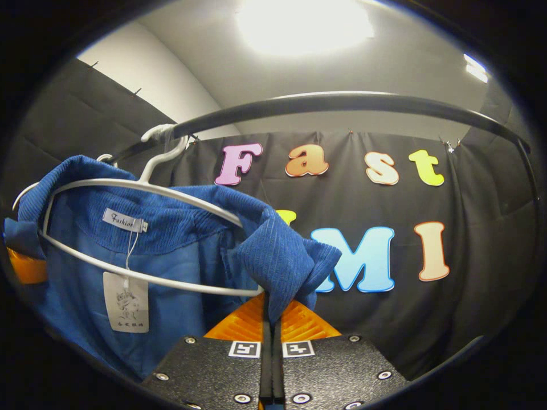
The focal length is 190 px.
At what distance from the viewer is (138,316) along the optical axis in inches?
4.47

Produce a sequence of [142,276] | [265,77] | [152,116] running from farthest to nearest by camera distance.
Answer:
[265,77], [152,116], [142,276]

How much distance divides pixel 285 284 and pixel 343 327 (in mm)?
644

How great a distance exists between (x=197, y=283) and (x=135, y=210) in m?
0.101

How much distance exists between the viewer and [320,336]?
0.072 metres

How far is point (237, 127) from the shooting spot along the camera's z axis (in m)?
2.606

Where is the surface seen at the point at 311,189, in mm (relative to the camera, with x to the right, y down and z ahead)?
(173, -78, 813)

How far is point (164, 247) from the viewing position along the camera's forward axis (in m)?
0.149

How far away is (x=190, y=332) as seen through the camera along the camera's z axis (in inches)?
4.65

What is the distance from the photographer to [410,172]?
0.715m

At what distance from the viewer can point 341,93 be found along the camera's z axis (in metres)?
0.101

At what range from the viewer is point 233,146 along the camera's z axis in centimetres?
108.0

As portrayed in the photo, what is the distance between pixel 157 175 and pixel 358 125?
2545 millimetres

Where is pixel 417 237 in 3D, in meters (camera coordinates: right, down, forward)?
(0.592, 0.145, 0.565)

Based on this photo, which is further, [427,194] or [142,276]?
[427,194]

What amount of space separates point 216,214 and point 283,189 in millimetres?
696

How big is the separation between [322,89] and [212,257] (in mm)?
2418

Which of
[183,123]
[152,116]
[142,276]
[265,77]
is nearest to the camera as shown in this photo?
[142,276]

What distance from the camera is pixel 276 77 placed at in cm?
167.6

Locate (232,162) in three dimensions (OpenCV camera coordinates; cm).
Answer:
(-23.8, -28.3, 100.7)

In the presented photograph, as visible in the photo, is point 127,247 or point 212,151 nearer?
point 127,247

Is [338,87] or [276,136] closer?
[276,136]

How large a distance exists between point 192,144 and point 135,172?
53.5 cm
